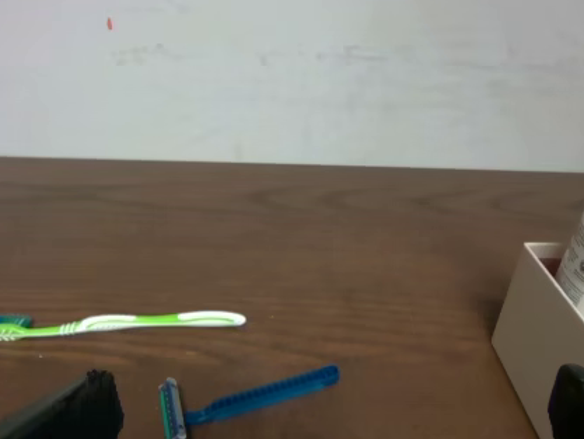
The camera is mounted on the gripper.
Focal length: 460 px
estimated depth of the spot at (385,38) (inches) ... 21.4
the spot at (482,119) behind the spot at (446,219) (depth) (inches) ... 3.4
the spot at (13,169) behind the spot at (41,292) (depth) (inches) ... 8.0
